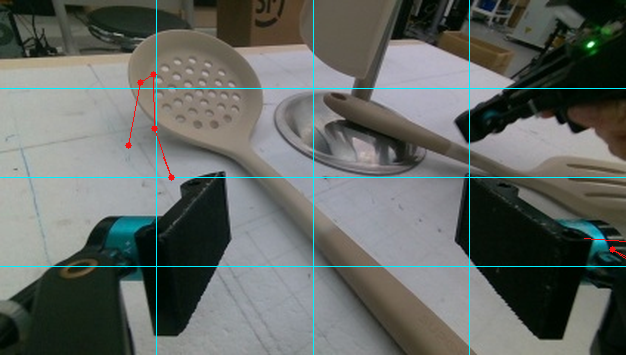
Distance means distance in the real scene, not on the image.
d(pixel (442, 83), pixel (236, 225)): 40.4 centimeters.
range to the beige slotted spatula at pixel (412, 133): 27.5 centimeters.
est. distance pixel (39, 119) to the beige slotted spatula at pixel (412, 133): 29.4 centimeters.
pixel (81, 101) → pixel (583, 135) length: 57.5 centimeters.
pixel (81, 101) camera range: 26.7 centimeters.
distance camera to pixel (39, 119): 23.9 centimeters.
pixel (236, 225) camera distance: 19.5 centimeters.
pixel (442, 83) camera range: 47.4 centimeters.
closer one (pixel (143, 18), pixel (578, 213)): Pixel (578, 213).
